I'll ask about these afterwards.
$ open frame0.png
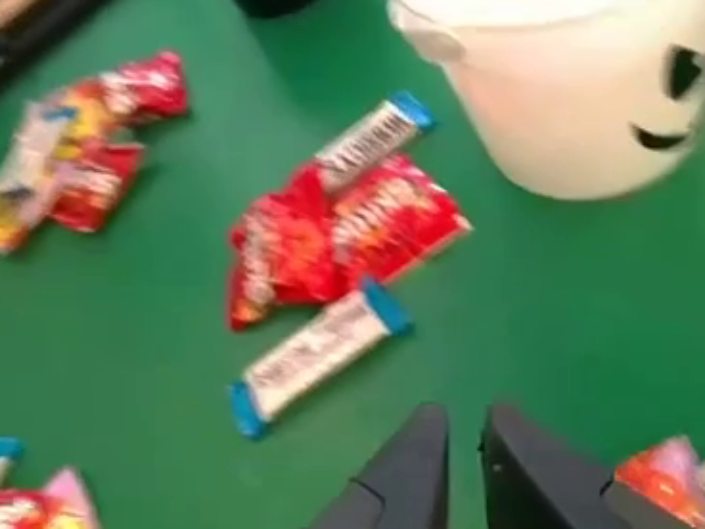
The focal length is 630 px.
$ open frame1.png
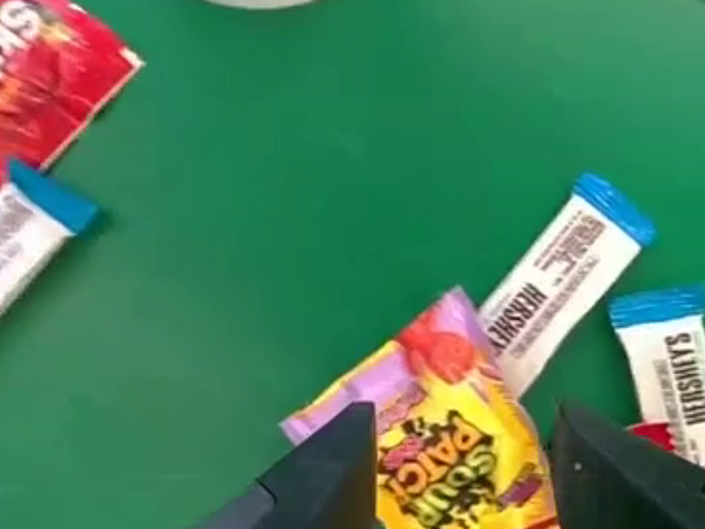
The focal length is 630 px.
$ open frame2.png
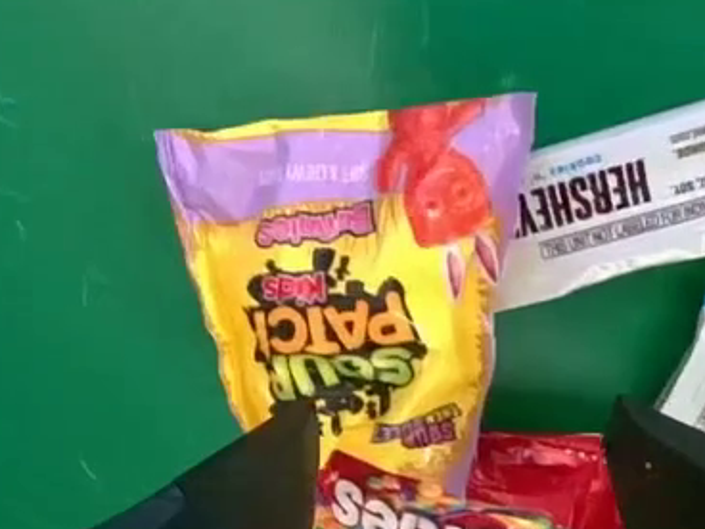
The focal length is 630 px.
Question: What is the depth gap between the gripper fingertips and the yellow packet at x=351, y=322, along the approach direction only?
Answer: 0.018 metres

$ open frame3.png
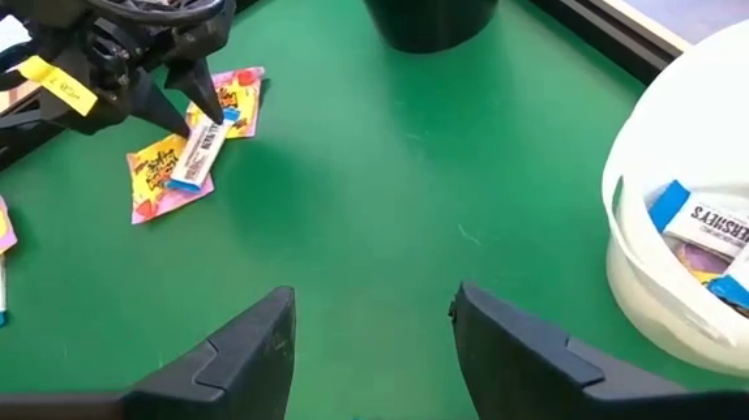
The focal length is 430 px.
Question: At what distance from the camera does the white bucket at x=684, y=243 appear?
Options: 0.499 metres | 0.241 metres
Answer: 0.241 metres

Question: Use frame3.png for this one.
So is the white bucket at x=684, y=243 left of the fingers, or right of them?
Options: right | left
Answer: right

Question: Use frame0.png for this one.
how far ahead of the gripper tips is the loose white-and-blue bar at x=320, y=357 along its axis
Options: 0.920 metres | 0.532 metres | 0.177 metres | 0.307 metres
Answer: 0.177 metres

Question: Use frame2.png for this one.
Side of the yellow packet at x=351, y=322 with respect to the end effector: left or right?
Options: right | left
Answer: left

